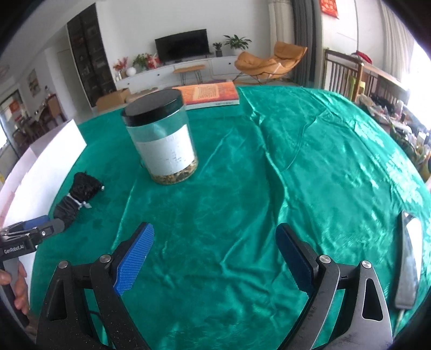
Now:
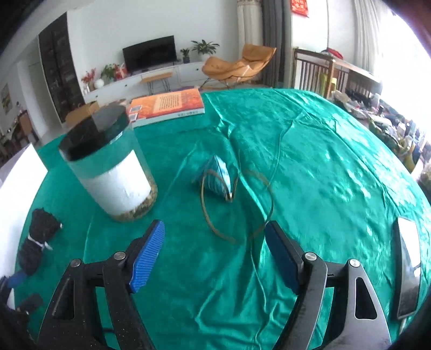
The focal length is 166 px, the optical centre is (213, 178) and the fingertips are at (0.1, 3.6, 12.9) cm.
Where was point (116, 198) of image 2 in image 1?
[166, 160]
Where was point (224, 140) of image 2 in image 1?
[256, 127]
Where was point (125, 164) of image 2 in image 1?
[178, 134]
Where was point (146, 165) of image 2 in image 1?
[192, 139]
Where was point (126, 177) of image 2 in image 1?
[177, 144]
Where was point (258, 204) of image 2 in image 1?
[280, 177]
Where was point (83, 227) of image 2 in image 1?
[125, 188]
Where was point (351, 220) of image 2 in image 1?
[358, 203]
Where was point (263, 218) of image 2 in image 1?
[283, 188]
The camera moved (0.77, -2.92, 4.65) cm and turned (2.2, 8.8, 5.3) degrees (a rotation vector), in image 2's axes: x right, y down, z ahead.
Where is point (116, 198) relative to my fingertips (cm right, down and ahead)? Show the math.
Match in image 1: (166, 160)
Lens distortion: too large to triangulate
Depth by eye: about 15.1 cm
Right of the camera: about -10.1 cm
Down from the camera: about 2.1 cm
Offset = (right, down, depth) - fingertips = (-10.1, 2.1, 15.1) - (0.1, 3.6, 12.9) = (-10.2, -1.5, 2.2) cm
Would closing now pinch that exact spot? no
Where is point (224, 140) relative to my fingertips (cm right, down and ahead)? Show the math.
Match in image 1: (256, 127)
Lens distortion: small
Corrected for the turn = (256, 127) rotated by (-2.2, -8.8, -5.3) degrees = (225, 133)
Shift in y = 133 - 140 = -7 px, too small to triangulate
Depth by eye: about 28.0 cm
Right of the camera: about 2.0 cm
Down from the camera: about -6.5 cm
Offset = (right, down, depth) - fingertips = (2.0, -6.5, 28.0) - (0.1, 3.6, 12.9) = (1.9, -10.1, 15.1) cm
Would closing now pinch that exact spot? no
